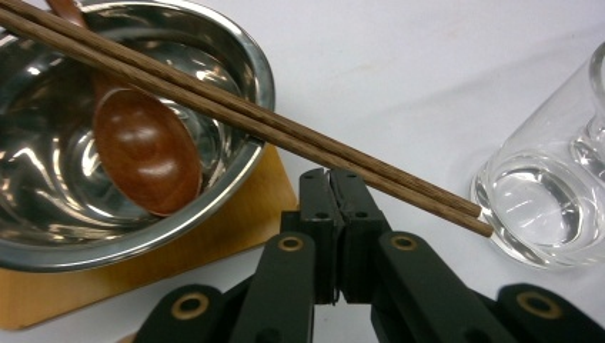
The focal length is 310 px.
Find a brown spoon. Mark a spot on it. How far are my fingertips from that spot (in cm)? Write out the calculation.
Where the fingertips would meet: pixel (327, 192), depth ~ 11.4 cm
Brown spoon: pixel (146, 147), depth ~ 14.3 cm
Ahead = object depth - fingertip depth = 14.3 - 11.4 = 2.9 cm
Right of the fingertips ~ -8.2 cm
Down from the fingertips ~ -1.9 cm
Straight-line distance = sqrt(ahead**2 + right**2 + down**2) = sqrt(2.9**2 + (-8.2)**2 + (-1.9)**2) = 8.9 cm
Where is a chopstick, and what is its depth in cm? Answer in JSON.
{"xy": [80, 45], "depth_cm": 12.9}
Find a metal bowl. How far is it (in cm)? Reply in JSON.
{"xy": [74, 227], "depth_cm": 13.2}
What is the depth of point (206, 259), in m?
0.14
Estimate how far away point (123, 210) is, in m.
0.15
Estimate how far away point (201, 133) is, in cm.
16.8
